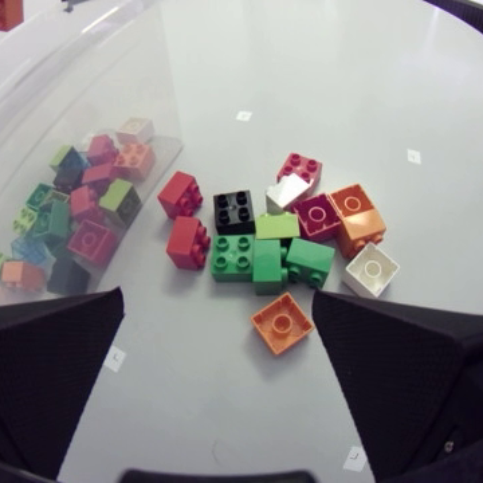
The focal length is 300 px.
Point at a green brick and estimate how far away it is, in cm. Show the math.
Location: (234, 246)
Edge pixels: (232, 236), (232, 281)
Apparent size = 281 − 236 = 45 px
Real size ≈ 3.4 cm
Depth = focal length × real size / apparent size = 300 × 3.4 / 45 = 22.7 cm
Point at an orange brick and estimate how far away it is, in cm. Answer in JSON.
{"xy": [281, 322], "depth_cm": 19.9}
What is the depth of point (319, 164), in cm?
25.7
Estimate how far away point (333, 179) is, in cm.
26.9
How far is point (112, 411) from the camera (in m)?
0.19
